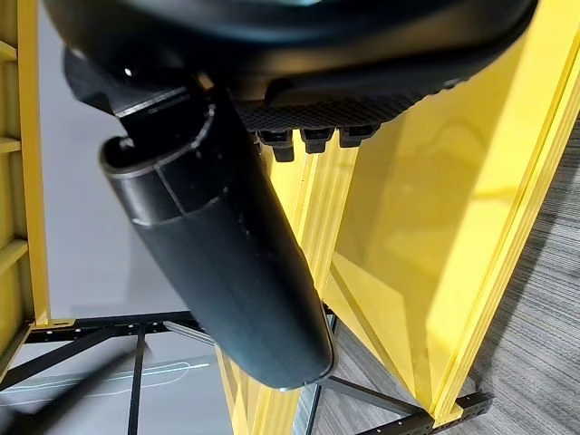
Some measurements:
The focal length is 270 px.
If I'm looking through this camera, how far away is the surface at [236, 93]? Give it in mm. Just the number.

61

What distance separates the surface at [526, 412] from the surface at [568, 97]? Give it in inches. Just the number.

22.5

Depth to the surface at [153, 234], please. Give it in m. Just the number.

0.056

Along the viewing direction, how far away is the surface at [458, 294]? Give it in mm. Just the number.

481

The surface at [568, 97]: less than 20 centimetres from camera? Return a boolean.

False

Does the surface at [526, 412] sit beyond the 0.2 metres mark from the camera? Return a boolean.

True

